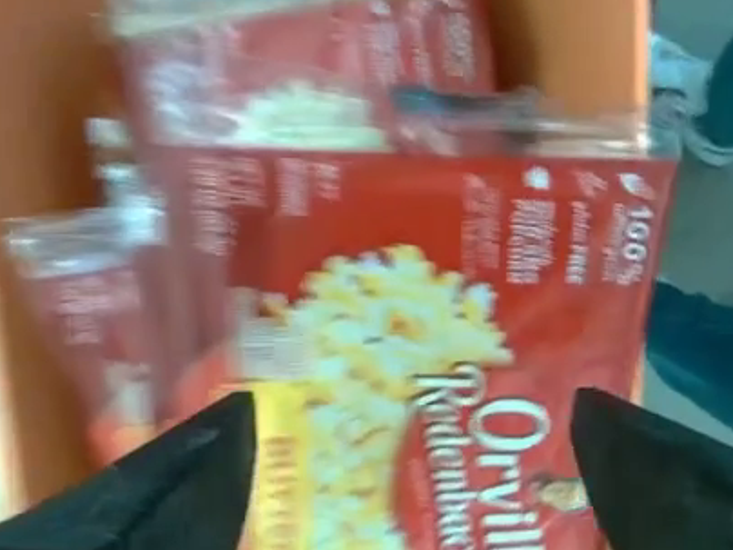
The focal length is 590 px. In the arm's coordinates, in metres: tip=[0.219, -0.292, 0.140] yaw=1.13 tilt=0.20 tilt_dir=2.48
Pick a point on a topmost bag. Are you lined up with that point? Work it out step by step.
Topmost bag: pixel (414, 329)
Spot straight below the gripper: (403, 379)
Gap right in the picture ~ 0.003 m
Gap up in the picture ~ 0.012 m
Picture right, in the arm's axes = (cos(yaw), sin(yaw)) = (cos(1.13), sin(1.13)) = (0.427, 0.904)
Picture up, in the arm's axes = (-sin(yaw), cos(yaw)) = (-0.904, 0.427)
Move = gap right * picture right + gap up * picture up = 0.003 * (0.427, 0.904) + 0.012 * (-0.904, 0.427) = (-0.010, 0.008) m
Target = tip + move = (0.219, -0.292) + (-0.010, 0.008) = (0.209, -0.284) m
Distance to move = sqrt((-0.010)**2 + 0.008**2) = 0.013 m
Lined up (within 0.02 m)? 0.013 < 0.02, so yes
